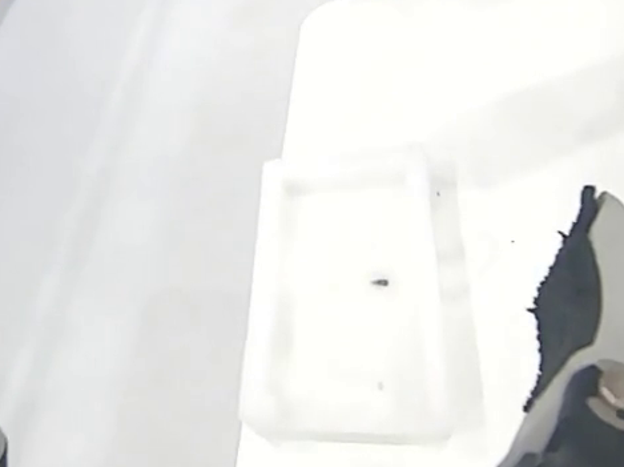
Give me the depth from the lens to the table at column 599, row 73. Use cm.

63.1

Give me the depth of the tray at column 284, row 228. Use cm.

62.1

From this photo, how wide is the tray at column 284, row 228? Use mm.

186

